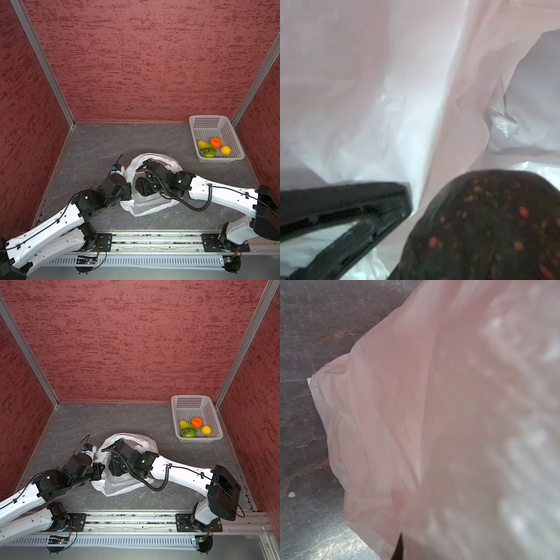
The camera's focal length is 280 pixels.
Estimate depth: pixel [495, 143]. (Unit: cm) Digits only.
25.4
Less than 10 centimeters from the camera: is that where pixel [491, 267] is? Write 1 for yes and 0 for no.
1
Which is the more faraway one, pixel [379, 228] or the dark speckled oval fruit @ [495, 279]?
pixel [379, 228]
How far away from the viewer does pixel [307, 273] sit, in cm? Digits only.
12.1
